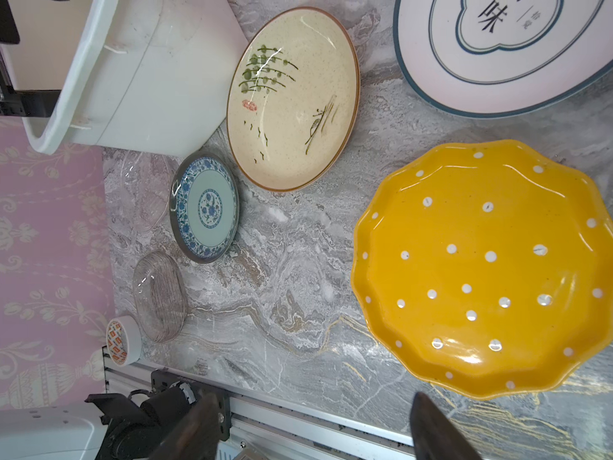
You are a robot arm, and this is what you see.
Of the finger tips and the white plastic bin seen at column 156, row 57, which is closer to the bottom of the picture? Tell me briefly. The finger tips are nearer the bottom of the picture than the white plastic bin seen at column 156, row 57.
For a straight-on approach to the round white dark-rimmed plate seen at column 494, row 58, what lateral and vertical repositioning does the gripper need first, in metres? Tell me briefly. The offset is 0.150m right and 0.111m up.
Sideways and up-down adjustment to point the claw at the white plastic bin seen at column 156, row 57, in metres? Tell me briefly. Shift it 0.153m left and 0.118m up.
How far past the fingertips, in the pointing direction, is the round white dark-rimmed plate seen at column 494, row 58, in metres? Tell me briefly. 0.208m ahead.
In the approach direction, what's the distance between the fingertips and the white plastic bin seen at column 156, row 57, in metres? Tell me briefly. 0.275m along the approach axis.
